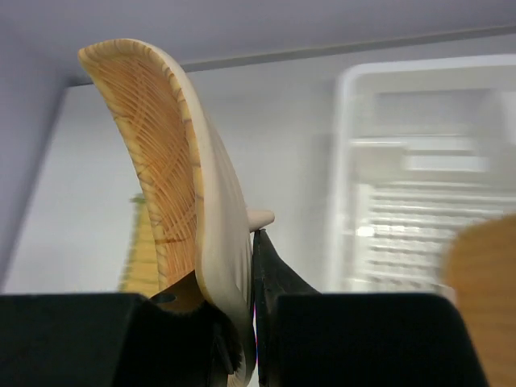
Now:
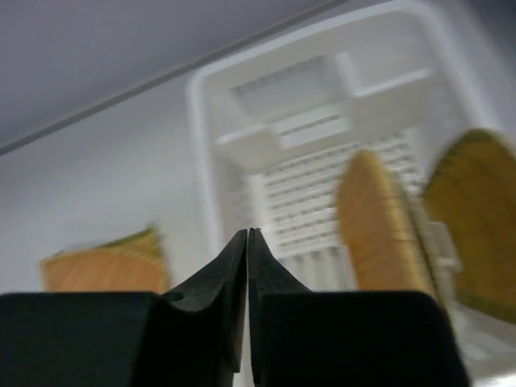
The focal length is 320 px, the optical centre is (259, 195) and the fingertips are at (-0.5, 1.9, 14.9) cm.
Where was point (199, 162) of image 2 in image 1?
[337, 159]
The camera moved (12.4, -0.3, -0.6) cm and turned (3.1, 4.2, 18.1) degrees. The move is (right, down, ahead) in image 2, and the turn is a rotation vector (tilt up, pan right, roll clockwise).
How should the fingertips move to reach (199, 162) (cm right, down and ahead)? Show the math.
Same point in image 1: (337, 159)
Lens distortion: small
With the camera's turn undone = (337, 159) rotated by (-3.1, -4.2, -18.1) degrees = (301, 158)
Disparity in x = 301 - 199 = 102 px
Pixels from centre = 301 - 259 = 42 px
Depth = (focal length * move right - pixels from centre * move ahead) / disparity = (320 * 12.4 - 42 * (-0.6)) / 102 = (3968 - (-25.2)) / 102 = 3993.2 / 102 = 39.1 cm
Right of the camera = (x - centre x) * depth / focal length = (199 - 259) * 39.1 / 320 = -7.3 cm
Down from the camera = (y - centre y) * depth / focal length = (162 - 195) * 39.1 / 320 = -4.0 cm
From the fingertips = (right, down, depth) - fingertips = (-7.3, -4.0, 39.1) - (-0.5, 1.9, 14.9) = (-6.8, -5.9, 24.2) cm
Would the fingertips close on that exact spot? no
